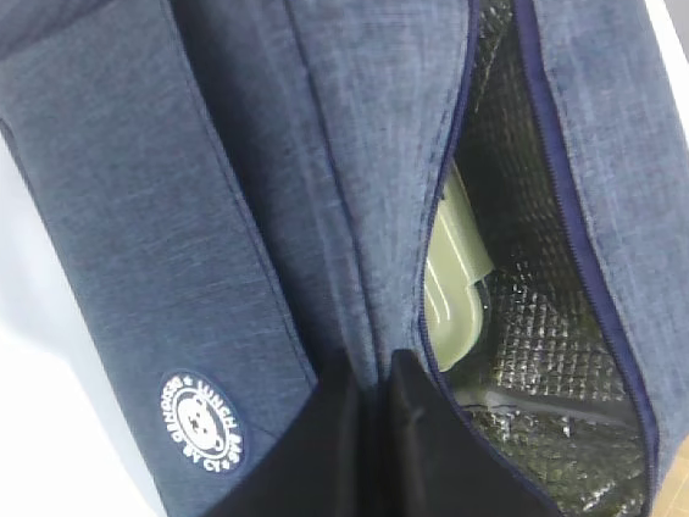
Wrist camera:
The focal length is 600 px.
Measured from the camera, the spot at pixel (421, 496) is seventy-two millimetres away.
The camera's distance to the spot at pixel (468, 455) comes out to eighty-one millimetres.
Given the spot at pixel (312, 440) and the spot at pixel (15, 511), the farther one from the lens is the spot at pixel (15, 511).
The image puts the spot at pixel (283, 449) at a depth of eighty-three millimetres.
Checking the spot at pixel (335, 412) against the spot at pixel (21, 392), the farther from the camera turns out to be the spot at pixel (21, 392).
